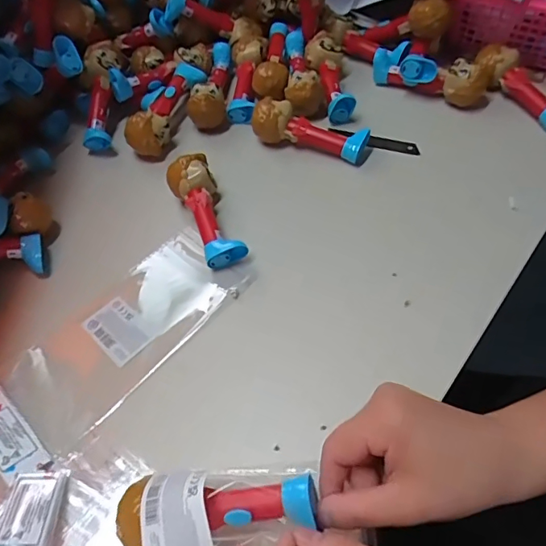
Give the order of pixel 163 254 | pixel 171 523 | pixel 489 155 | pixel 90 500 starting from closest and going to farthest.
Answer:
pixel 171 523
pixel 90 500
pixel 163 254
pixel 489 155

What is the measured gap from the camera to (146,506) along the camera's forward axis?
27.5 centimetres

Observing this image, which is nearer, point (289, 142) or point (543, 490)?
point (543, 490)

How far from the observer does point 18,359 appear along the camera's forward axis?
397 mm

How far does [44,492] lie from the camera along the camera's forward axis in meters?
0.317

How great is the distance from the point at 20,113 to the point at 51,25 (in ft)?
0.325

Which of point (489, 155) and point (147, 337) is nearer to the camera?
point (147, 337)

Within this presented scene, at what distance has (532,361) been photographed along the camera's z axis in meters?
1.558

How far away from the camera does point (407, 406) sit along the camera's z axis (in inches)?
10.96

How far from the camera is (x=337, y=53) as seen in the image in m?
0.552

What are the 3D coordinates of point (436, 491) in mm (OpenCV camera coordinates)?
(91, 121, 262)

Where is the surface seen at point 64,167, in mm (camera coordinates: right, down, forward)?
(-231, -116, 524)

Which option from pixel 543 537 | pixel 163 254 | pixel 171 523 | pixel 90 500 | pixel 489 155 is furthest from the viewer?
pixel 489 155

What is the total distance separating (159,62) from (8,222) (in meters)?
0.271

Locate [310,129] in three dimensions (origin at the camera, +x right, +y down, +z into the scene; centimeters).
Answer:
(3.9, -15.0, 49.3)

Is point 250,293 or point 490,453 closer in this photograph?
point 490,453

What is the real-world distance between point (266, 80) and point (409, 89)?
0.544 ft

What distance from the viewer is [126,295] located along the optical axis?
16.82 inches

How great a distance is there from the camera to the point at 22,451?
0.337 metres

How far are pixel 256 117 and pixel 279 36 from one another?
0.526 ft

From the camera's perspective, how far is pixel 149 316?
41.0 centimetres

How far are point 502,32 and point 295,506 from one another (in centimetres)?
56.4

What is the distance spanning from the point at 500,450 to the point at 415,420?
0.167ft
